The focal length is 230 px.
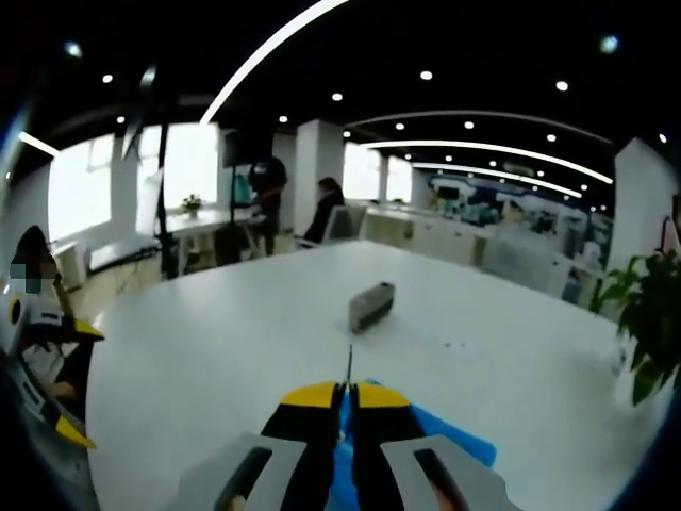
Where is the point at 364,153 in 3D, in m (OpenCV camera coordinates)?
(0.517, -2.965, 5.077)

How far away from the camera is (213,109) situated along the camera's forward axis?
2458 millimetres

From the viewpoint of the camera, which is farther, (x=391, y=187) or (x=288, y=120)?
(x=391, y=187)

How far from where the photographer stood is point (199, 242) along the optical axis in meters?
2.578

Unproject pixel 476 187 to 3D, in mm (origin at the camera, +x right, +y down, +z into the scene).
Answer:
(3176, -2027, 4468)

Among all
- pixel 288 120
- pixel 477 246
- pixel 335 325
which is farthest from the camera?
pixel 288 120

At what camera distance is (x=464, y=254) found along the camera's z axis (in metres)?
2.259

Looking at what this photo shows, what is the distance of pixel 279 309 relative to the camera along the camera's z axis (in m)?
0.467

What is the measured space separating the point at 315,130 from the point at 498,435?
14.532 ft

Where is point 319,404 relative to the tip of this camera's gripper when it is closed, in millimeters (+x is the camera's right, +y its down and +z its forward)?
(-14, -10, -47)

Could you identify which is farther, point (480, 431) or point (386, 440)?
point (480, 431)

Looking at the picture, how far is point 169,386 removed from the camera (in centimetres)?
21.8

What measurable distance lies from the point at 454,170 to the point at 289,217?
13.977 ft

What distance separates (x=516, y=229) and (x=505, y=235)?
99mm

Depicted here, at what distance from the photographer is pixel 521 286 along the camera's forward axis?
0.663 m

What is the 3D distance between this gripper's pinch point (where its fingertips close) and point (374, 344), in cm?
25.9

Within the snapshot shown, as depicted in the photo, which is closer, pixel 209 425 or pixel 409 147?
pixel 209 425

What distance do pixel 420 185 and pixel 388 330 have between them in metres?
5.678

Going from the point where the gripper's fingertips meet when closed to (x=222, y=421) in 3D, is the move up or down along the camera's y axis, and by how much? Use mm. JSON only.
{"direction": "down", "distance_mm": 115}

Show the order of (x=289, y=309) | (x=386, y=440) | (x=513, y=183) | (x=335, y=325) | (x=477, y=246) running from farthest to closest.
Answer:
(x=513, y=183) > (x=477, y=246) > (x=289, y=309) > (x=335, y=325) > (x=386, y=440)

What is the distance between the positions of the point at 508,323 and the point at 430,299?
217 millimetres

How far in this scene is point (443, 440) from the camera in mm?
52

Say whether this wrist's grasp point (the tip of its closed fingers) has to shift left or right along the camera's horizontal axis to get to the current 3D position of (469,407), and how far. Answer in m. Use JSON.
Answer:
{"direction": "right", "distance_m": 0.167}

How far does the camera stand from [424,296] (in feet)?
1.847

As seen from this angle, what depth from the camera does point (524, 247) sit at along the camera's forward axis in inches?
44.11

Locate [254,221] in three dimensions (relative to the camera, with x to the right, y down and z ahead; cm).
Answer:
(-89.4, -50.7, 210.7)

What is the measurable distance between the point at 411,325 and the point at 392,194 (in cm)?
570.1
